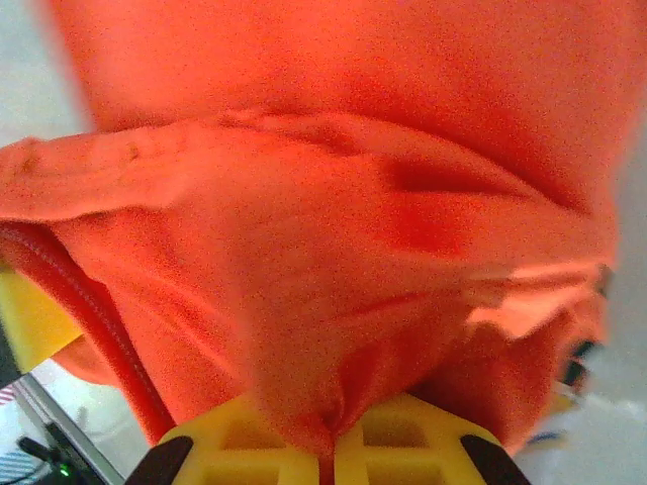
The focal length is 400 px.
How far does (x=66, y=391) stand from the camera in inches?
16.28

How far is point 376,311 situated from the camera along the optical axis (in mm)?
73

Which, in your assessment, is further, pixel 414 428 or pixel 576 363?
pixel 576 363

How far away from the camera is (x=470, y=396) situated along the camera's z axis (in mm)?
82

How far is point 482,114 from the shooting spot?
8.6 cm

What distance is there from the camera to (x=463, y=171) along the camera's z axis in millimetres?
83

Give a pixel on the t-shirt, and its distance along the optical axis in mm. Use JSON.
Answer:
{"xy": [334, 202], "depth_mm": 80}

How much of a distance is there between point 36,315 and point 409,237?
0.404 ft

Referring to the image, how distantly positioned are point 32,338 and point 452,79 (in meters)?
0.146

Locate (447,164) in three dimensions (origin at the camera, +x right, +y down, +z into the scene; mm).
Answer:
(27, -17, 84)

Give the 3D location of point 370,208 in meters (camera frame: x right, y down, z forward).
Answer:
(0.010, -0.007, 0.079)

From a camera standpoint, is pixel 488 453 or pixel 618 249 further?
pixel 618 249

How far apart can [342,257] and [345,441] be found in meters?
0.032

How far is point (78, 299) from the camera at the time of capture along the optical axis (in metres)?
0.122

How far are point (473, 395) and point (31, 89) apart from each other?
1.073ft

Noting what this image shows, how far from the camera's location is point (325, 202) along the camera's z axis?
0.261 feet

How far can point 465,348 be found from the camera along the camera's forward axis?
8.0cm

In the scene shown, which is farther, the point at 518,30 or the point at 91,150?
the point at 91,150
